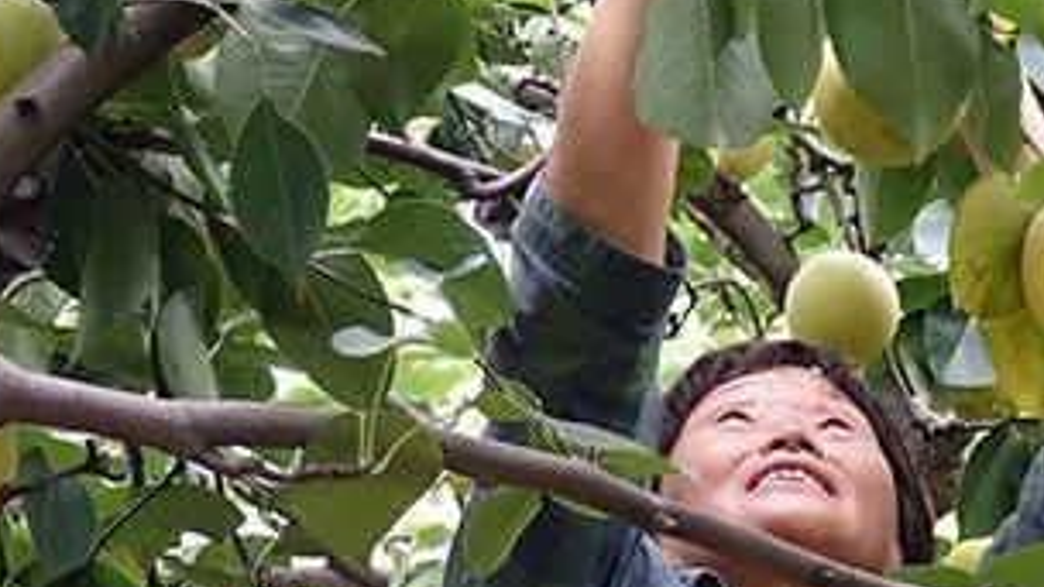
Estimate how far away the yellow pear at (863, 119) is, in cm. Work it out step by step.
Edge pixels: (822, 57), (918, 159)
Real size ≈ 6.3 cm
Apparent size = √((918 - 822)² + (159 - 57)²) = 140 px
Focal length ≈ 3070 px
Distance from the camera = focal length · real size / apparent size = 3070 · 6.3 / 140 = 138.2 cm
